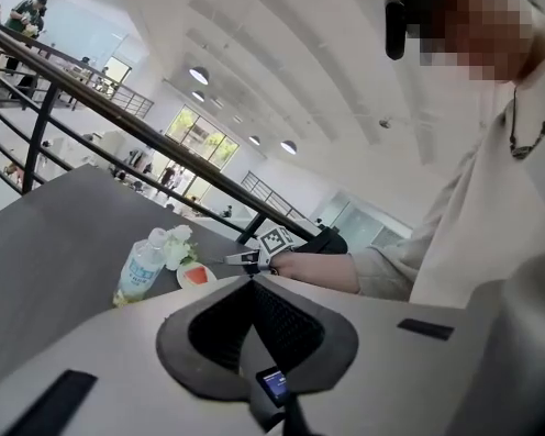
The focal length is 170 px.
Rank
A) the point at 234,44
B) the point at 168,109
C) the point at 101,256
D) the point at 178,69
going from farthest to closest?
the point at 168,109 → the point at 178,69 → the point at 234,44 → the point at 101,256

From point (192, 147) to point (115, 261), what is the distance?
7.137 metres

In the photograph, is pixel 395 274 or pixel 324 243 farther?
pixel 324 243

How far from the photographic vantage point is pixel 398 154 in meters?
3.326

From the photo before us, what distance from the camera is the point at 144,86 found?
130.51 inches

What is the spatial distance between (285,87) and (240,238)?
4224mm

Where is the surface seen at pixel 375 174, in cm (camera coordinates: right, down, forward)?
(250.0, -98.7, 365.0)

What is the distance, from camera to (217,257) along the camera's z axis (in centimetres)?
69.8

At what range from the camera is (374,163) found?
3.741 m

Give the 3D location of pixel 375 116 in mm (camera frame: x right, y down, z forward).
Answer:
(2252, -2050, 2891)

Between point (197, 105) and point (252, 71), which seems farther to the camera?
point (197, 105)

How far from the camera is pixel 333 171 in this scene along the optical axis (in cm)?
455.2

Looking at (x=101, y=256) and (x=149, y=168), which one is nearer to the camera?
(x=101, y=256)

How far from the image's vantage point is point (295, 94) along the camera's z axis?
358.7 centimetres

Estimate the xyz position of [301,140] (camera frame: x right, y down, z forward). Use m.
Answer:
(1.186, -2.993, 5.992)

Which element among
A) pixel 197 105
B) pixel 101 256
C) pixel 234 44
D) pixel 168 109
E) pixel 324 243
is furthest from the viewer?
pixel 197 105

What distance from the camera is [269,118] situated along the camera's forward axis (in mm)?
5447

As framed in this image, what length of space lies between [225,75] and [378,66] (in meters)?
4.523

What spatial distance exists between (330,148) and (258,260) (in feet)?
17.493

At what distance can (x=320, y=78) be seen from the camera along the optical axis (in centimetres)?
276.3

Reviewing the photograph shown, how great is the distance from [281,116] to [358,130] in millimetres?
2636

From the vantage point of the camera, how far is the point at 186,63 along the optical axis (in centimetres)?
374.0

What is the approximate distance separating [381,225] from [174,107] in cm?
825.1
